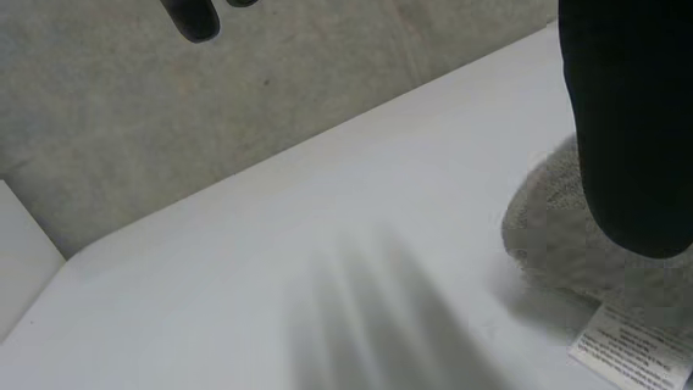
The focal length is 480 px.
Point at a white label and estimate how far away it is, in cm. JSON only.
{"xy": [635, 352], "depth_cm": 18.8}
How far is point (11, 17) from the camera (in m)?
0.580
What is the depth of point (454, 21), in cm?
73.5
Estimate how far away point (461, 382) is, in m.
0.209
